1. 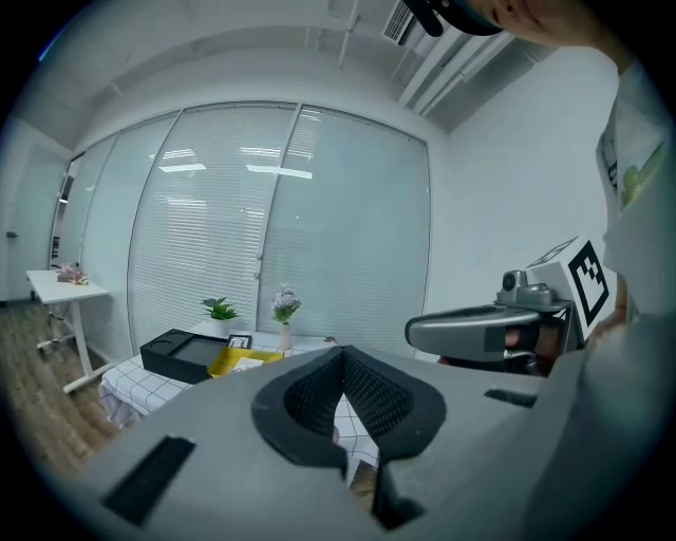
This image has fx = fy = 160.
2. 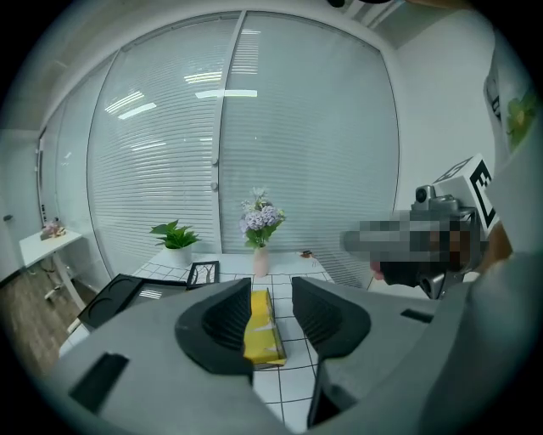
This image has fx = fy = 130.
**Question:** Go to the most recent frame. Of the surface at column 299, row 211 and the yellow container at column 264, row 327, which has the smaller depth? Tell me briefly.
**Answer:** It looks like the yellow container at column 264, row 327 is nearer.

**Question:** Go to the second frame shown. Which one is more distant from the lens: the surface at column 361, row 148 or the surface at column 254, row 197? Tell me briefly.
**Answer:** The surface at column 361, row 148, by depth.

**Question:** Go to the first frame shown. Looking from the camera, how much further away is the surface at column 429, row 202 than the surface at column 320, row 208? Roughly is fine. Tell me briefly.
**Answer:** Roughly 15 centimetres farther from the camera.

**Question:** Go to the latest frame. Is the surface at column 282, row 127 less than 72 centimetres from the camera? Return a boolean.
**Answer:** true

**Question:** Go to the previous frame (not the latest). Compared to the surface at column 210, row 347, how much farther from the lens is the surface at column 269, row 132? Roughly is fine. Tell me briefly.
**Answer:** By about 39 centimetres.

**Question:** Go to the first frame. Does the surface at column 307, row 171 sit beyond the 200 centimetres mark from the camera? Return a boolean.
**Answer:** false

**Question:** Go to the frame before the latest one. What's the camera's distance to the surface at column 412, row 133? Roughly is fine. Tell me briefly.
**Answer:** That's 104 centimetres.

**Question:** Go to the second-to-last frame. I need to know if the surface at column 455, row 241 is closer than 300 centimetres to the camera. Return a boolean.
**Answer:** true

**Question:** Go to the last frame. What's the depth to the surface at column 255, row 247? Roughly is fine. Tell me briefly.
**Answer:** 35 centimetres or so.

